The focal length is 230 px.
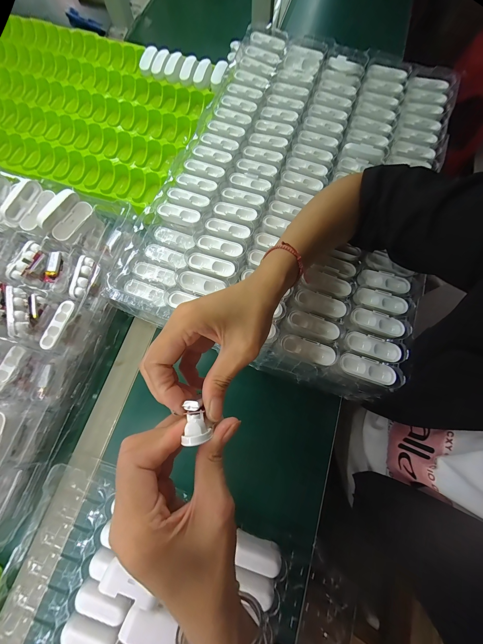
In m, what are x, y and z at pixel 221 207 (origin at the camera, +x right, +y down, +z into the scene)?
(-0.029, -0.172, 0.346)

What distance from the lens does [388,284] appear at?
31.9 centimetres

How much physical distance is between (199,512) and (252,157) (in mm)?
454

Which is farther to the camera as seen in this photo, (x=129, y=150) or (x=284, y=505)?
(x=129, y=150)

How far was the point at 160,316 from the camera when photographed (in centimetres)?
28.2

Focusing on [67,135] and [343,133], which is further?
[67,135]

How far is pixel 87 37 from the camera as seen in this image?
50.7 cm

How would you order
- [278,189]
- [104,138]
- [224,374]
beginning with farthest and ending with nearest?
1. [104,138]
2. [278,189]
3. [224,374]

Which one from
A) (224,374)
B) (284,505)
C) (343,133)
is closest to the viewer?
(224,374)

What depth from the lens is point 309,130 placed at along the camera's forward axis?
15.34 inches

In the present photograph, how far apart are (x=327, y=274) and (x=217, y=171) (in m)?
0.239

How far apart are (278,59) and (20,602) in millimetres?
889

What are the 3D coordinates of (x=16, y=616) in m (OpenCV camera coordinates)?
(-0.260, 0.340, 0.268)

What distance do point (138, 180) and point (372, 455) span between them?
0.607 metres

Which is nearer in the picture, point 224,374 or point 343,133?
point 224,374

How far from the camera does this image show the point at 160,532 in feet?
0.419

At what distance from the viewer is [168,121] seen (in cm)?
47.2

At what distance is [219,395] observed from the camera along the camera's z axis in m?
0.173

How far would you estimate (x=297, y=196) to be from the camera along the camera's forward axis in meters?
0.355

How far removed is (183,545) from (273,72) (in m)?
0.658

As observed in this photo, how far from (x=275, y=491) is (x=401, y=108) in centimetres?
64.2

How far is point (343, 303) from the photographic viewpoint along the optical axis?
11.95 inches

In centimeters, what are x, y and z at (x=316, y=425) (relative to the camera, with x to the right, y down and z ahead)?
(10.8, 14.9, 33.3)
